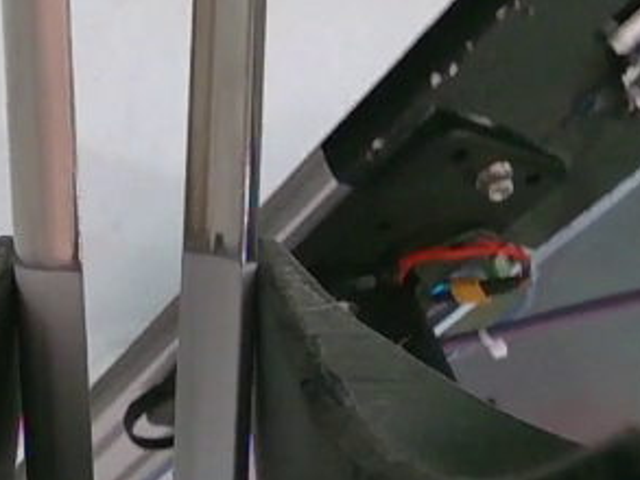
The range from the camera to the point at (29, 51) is 0.11 m.
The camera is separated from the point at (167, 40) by 0.26 m.
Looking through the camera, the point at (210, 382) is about 0.12 m away.
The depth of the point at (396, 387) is 0.09 m.
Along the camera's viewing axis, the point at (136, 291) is 0.36 m out.
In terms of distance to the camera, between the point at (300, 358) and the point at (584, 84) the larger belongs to the point at (584, 84).
